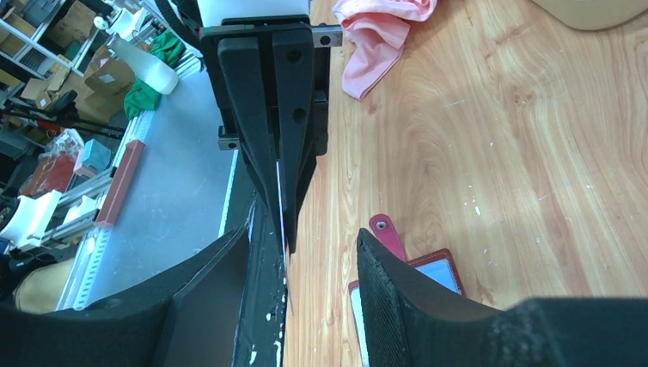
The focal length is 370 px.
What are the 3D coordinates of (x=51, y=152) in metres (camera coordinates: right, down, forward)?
(-2.505, -0.284, 3.296)

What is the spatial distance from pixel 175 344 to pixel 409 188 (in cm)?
33.6

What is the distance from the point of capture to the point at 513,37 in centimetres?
40.3

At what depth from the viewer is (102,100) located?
338.1 cm

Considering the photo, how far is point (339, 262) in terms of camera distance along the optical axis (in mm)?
389

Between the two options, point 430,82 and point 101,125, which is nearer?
point 430,82

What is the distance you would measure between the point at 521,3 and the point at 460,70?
99 mm

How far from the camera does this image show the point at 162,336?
0.065 meters

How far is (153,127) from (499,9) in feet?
2.436

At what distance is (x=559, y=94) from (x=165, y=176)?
2.093ft

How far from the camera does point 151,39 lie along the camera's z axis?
3.915ft

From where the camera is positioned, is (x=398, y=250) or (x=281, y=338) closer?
(x=398, y=250)

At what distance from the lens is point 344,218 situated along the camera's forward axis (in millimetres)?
415

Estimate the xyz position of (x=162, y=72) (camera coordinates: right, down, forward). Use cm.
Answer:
(-38.9, -26.7, 88.0)

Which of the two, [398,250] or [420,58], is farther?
[420,58]

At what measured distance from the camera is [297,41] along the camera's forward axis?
7.41 inches

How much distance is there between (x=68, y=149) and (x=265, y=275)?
3.604m

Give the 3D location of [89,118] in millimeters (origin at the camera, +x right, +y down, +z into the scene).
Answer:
(-2089, -582, 3221)

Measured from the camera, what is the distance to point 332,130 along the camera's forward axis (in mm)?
498

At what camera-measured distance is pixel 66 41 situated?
3.643 meters

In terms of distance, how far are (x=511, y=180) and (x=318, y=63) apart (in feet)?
0.683

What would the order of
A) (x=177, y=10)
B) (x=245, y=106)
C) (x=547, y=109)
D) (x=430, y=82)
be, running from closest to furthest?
(x=245, y=106), (x=177, y=10), (x=547, y=109), (x=430, y=82)

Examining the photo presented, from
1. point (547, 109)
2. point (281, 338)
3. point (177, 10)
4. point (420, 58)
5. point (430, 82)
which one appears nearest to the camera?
point (177, 10)
